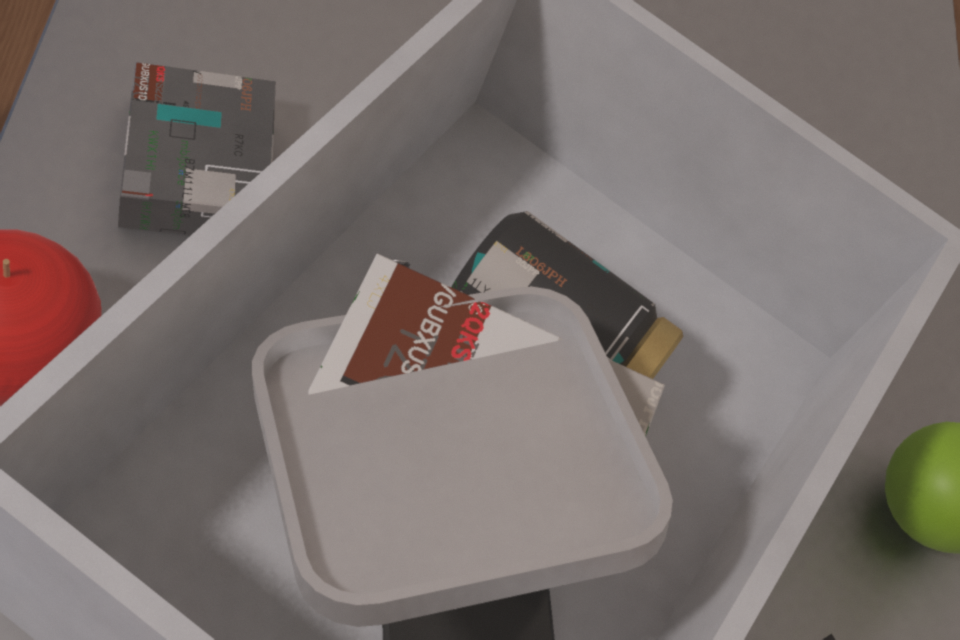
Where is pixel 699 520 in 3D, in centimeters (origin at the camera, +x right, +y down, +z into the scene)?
(10.7, 9.8, 65.6)

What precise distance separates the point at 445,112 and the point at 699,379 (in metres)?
0.193

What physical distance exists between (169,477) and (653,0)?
438mm

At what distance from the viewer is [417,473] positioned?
0.509 metres

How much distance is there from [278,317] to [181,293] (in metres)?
0.127

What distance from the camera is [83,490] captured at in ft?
1.912

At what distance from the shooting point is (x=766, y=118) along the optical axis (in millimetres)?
646

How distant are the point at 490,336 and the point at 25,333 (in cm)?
18.9

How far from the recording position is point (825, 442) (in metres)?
0.562

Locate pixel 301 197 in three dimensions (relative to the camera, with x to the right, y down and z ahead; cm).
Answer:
(-7.7, -5.3, 58.3)

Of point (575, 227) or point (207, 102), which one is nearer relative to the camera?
point (207, 102)

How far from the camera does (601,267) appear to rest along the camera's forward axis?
63.9cm

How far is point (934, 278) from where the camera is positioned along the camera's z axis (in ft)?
2.025

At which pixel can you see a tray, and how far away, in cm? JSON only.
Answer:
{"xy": [458, 470], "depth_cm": 51.1}

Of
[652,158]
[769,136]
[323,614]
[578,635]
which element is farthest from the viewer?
[652,158]

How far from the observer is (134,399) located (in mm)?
562

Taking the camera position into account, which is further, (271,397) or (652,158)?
(652,158)

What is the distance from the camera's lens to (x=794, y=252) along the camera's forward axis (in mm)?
693
